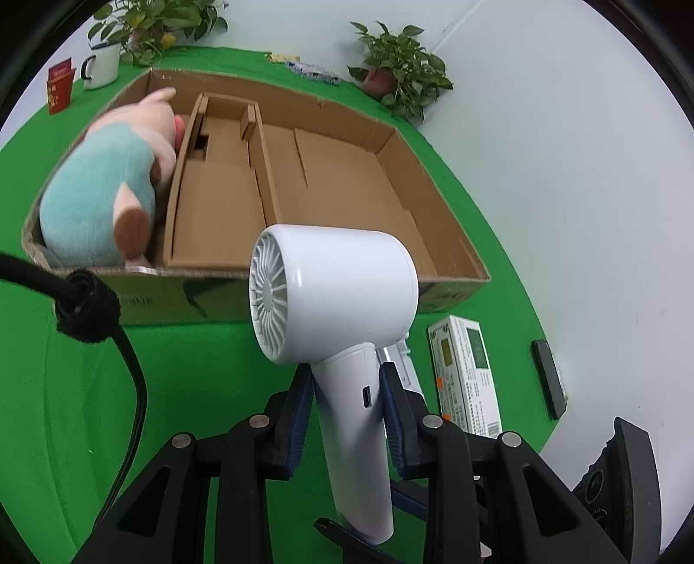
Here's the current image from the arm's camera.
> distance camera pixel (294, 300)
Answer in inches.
3.4 in
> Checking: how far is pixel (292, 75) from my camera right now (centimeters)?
59.9 cm
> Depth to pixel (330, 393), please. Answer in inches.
3.9 in
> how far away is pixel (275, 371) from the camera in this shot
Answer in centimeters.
19.7 cm
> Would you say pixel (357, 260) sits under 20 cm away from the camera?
Yes
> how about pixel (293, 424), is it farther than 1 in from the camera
Yes
